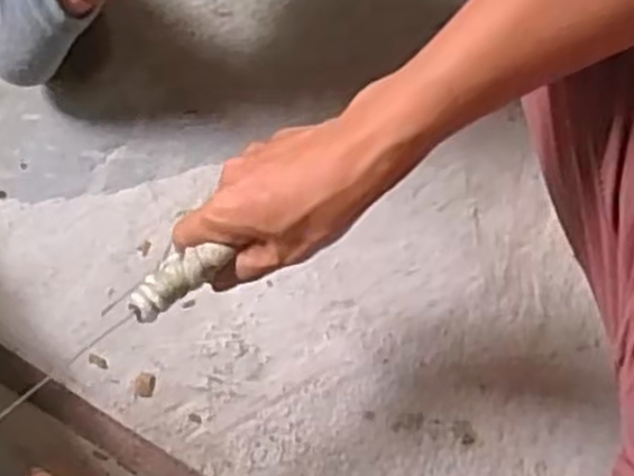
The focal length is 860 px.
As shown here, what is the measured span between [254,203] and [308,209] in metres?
0.030

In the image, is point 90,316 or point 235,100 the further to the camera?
point 235,100

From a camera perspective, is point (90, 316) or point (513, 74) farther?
point (90, 316)

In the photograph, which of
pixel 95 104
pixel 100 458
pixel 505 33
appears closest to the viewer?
pixel 505 33

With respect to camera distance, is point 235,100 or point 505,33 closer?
point 505,33

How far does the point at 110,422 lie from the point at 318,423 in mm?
137

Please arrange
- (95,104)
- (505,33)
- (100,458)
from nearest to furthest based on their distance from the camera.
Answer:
1. (505,33)
2. (100,458)
3. (95,104)

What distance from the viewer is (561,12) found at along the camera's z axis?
347 millimetres

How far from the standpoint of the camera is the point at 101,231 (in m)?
0.576

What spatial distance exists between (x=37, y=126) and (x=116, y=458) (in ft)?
0.773

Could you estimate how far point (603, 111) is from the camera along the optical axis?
43.7cm

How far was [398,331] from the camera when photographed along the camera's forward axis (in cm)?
59.3

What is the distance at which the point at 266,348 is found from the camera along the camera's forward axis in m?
0.576

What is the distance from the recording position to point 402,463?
57.6cm

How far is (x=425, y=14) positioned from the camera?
64.3 cm

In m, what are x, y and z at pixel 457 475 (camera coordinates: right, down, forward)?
(0.090, 0.156, 0.581)

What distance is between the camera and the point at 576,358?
1.986ft

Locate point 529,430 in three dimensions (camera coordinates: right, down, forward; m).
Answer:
(0.138, 0.128, 0.595)

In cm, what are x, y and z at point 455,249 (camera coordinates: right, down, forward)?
(9.2, 0.9, 61.4)

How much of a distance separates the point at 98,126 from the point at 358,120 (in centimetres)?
26.1

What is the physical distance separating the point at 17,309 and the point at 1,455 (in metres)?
0.096

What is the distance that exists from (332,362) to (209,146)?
17.2 cm

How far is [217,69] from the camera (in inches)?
24.39
